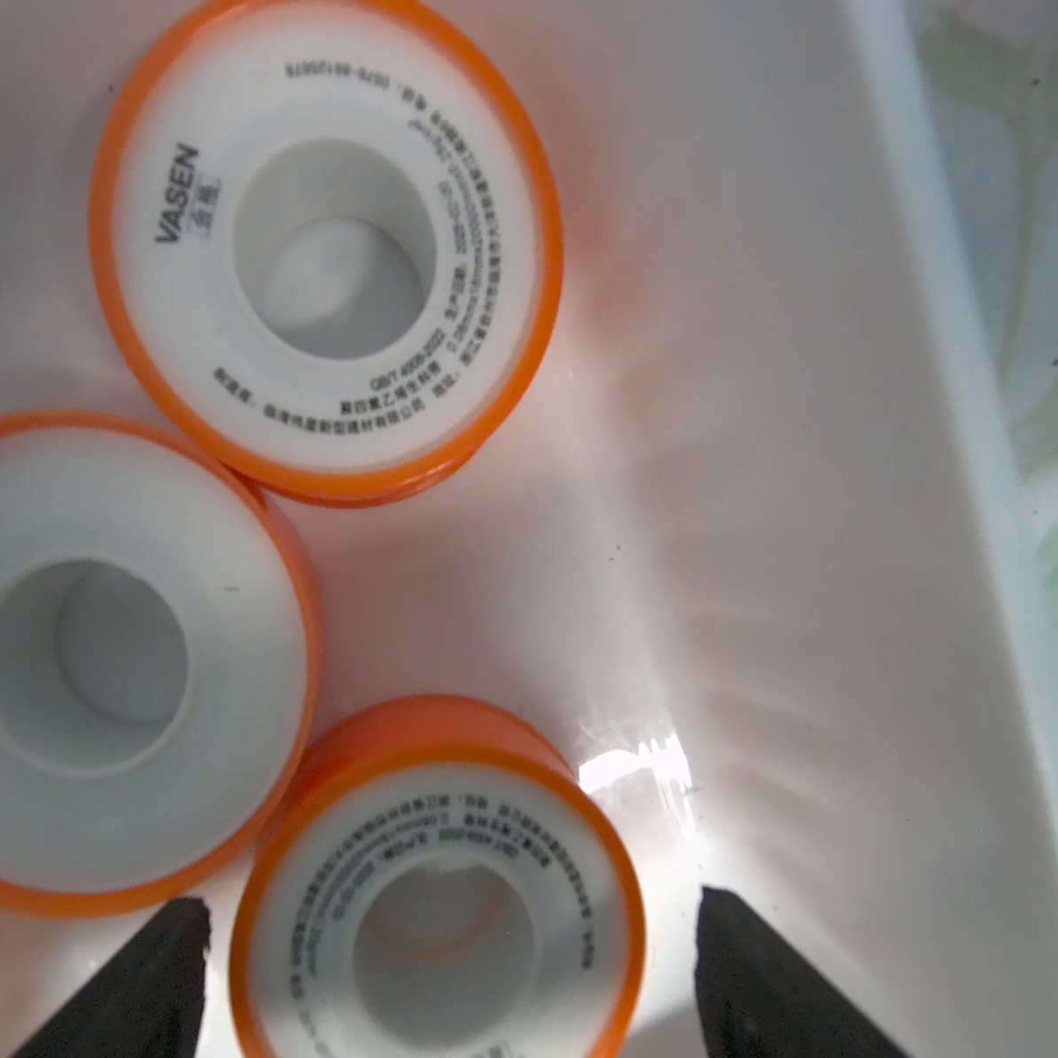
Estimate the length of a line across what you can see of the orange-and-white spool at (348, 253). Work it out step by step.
Real size ≈ 6.9 cm
Edges: (92, 253), (562, 253)
Size in the image = 562 - 92 = 470 px
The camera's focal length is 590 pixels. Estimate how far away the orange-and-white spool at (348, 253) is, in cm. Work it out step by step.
Depth = focal length · real size / size in the image = 590 · 6.9 / 470 = 8.7 cm
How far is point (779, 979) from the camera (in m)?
0.071
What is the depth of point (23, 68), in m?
0.103
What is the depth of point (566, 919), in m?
0.096
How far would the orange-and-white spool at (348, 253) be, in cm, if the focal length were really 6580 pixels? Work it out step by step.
Depth = focal length · real size / size in the image = 6580 · 6.9 / 470 = 96.6 cm
